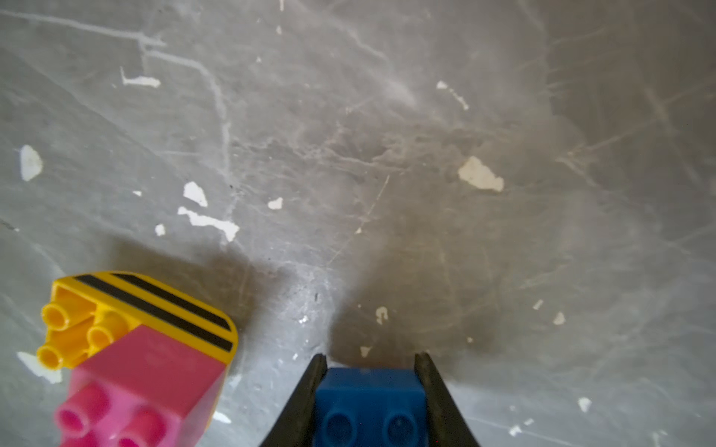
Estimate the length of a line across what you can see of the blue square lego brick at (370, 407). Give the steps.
True size ~ 2.9 cm
Endpoints: (314, 407), (426, 407)
Size in the image = 426 - 314 = 112 px
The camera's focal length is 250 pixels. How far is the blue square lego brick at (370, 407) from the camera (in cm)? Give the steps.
Distance = focal length * true size / size in the image = 250 * 2.9 / 112 = 6.5 cm
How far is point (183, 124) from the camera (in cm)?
7.3
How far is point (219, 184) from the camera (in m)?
0.077
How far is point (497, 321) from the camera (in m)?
0.082
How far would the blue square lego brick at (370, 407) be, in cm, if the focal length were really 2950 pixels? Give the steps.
Distance = focal length * true size / size in the image = 2950 * 2.9 / 112 = 76.4 cm
